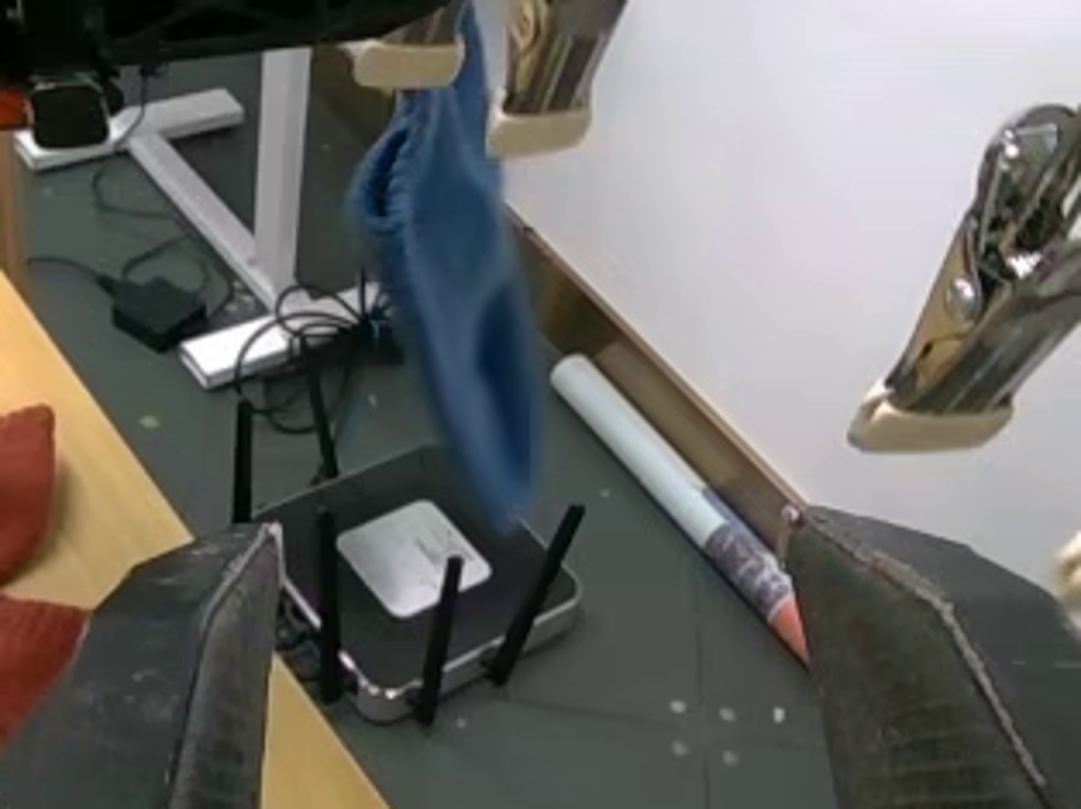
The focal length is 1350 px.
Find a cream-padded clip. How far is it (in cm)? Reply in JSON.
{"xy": [883, 428], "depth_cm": 24.8}
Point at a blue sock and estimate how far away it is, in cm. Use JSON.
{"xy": [432, 180], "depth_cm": 30.0}
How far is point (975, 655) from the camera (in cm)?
7.3
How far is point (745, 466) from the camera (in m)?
1.309
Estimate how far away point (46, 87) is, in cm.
24.1
